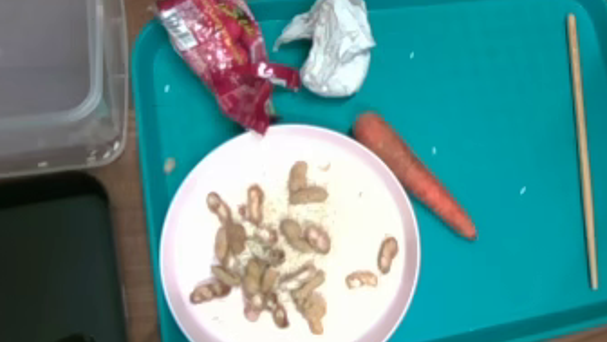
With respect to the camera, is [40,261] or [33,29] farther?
[33,29]

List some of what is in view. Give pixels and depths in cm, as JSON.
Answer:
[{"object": "teal tray", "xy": [510, 283], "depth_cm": 45.2}]

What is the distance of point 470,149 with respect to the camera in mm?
472

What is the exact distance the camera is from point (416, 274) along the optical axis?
0.436 m

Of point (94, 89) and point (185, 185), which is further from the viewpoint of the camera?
point (185, 185)

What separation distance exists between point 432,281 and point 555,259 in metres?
0.106

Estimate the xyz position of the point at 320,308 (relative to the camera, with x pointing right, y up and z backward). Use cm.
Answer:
(1.4, -10.1, -43.7)

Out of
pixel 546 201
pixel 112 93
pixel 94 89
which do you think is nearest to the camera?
pixel 94 89

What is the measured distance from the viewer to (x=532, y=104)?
19.00 inches

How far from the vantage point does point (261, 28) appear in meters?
0.485

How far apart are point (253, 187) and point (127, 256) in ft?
0.338

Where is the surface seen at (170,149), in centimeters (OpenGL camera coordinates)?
(-9.8, 1.7, -46.3)

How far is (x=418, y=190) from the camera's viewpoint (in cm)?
44.6

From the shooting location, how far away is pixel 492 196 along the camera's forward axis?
0.465 meters

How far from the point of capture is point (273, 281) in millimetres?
433

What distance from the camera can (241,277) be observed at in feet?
1.428

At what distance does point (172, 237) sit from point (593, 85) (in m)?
0.372

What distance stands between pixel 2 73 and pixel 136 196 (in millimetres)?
136
